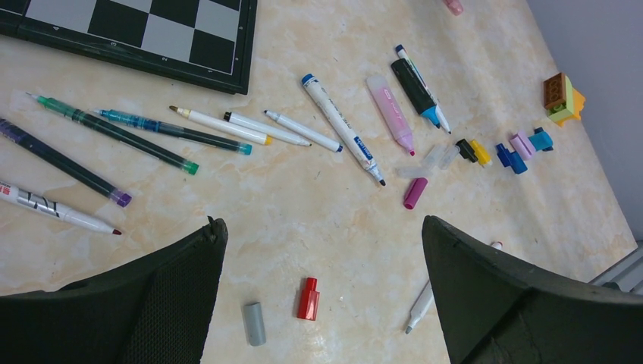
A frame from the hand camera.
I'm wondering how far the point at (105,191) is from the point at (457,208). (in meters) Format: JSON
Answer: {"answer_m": 0.358}
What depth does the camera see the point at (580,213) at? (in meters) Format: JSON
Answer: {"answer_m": 0.523}
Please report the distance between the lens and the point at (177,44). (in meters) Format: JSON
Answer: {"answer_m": 0.272}
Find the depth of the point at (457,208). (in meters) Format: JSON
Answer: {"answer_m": 0.397}
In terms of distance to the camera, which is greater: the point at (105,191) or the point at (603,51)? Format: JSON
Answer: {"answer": "point at (603,51)"}
